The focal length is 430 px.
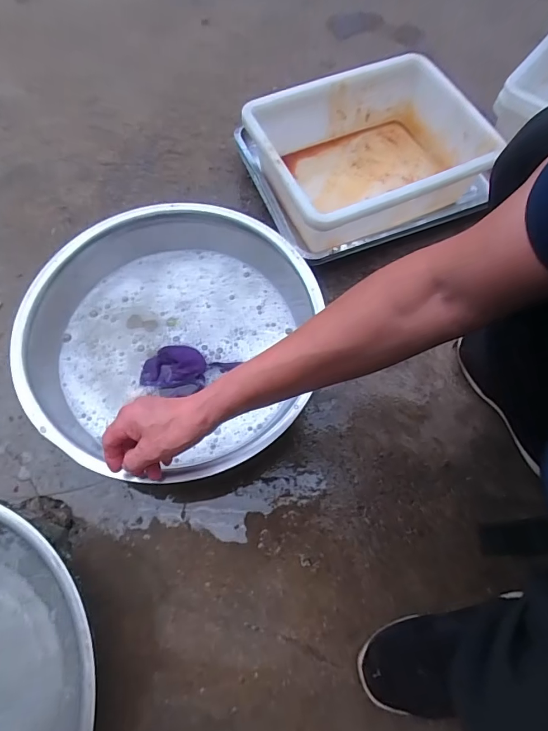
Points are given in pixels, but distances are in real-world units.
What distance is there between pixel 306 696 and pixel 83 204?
2.769 ft

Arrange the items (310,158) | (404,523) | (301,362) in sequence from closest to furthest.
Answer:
(301,362) → (404,523) → (310,158)

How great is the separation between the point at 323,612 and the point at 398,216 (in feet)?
2.05

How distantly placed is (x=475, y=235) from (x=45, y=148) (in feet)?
2.75

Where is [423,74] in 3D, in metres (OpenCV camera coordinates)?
(0.265, -0.515, 0.755)

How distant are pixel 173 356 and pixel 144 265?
0.578 ft

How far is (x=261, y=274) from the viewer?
67.7 cm

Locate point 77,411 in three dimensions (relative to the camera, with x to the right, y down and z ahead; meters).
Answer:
(-0.271, 0.064, 0.587)

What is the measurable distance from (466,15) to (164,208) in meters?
0.93

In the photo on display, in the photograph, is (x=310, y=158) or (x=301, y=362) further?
(x=310, y=158)

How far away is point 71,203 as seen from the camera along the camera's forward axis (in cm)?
78.6

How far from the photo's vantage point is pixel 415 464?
0.61 metres

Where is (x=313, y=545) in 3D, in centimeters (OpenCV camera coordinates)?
(5.3, 24.0, 56.9)

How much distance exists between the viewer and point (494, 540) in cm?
44.9

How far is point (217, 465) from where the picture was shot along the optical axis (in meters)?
0.50

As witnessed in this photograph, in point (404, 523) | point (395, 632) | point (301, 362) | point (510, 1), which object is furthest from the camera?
point (510, 1)

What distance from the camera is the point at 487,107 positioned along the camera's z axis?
1.10 meters

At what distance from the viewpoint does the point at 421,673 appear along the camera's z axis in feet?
1.54

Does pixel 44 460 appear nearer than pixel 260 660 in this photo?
No

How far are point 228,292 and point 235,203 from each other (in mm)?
227

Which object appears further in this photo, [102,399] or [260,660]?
[102,399]

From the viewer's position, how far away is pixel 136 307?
0.65 metres

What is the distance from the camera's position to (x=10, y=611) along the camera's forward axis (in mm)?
521
